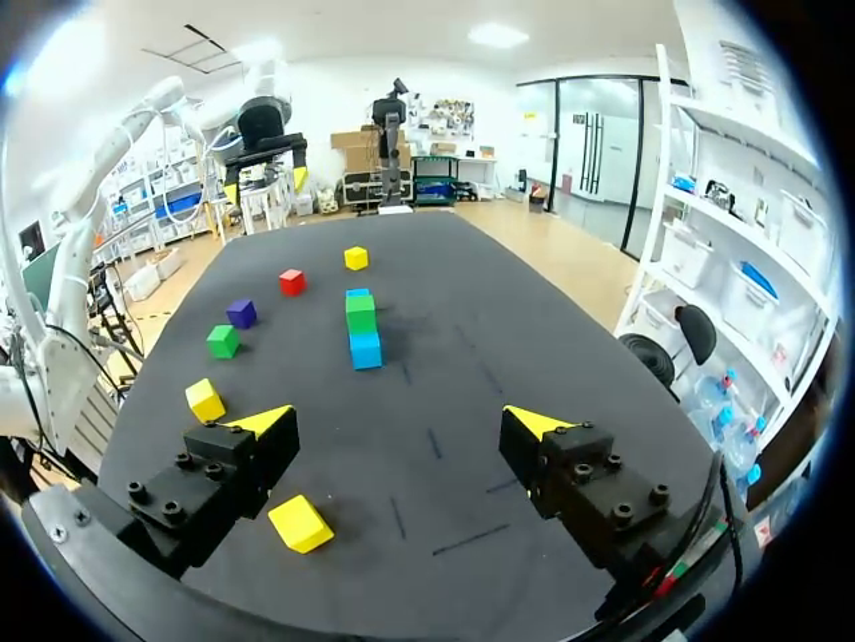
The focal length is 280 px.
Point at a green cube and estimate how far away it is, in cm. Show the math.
Pixel: (361, 310)
Edge pixels: (359, 296), (362, 334)
Apparent size = sqrt((362 - 359)**2 + (334 - 296)**2) = 38 px
Physical size ~ 3.9 cm
Depth = focal length * physical size / apparent size = 280 * 3.9 / 38 = 28.7 cm
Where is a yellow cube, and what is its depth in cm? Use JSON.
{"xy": [298, 522], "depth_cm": 13.2}
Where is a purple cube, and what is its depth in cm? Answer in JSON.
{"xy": [242, 310], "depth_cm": 33.7}
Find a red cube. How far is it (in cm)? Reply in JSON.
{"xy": [291, 281], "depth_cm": 41.0}
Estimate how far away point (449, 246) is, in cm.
58.6
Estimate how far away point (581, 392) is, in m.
0.254
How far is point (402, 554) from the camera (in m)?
0.140
